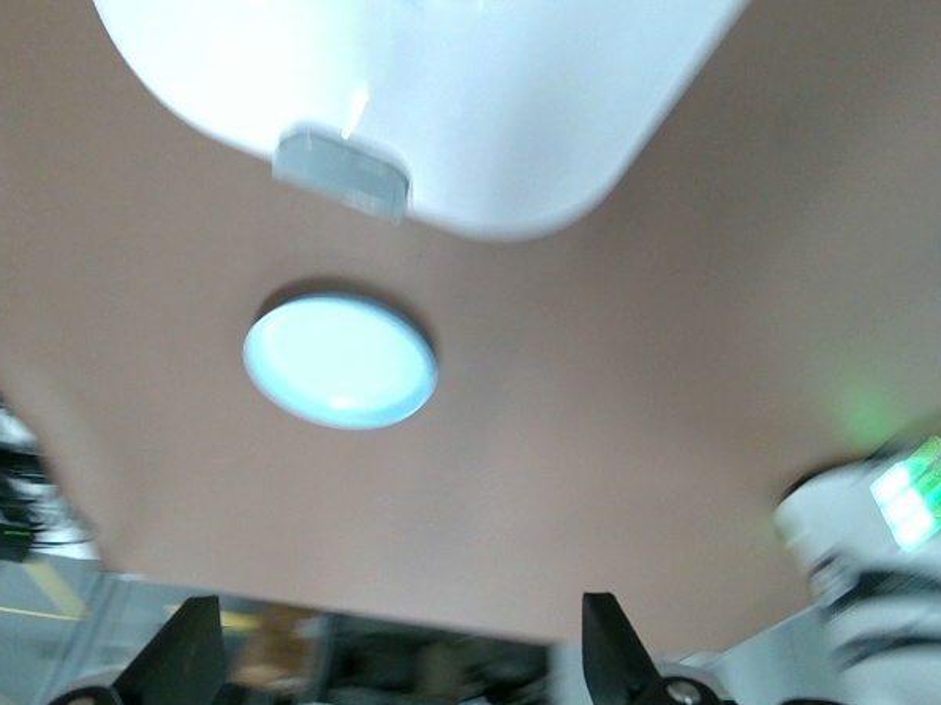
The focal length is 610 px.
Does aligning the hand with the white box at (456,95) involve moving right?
Yes.
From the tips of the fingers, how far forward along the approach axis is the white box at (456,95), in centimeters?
12.1
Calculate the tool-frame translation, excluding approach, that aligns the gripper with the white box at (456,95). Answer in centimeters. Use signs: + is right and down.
(1.8, -17.1)
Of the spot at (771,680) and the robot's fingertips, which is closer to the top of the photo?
The robot's fingertips.
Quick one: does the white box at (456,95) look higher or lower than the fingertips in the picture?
Higher.
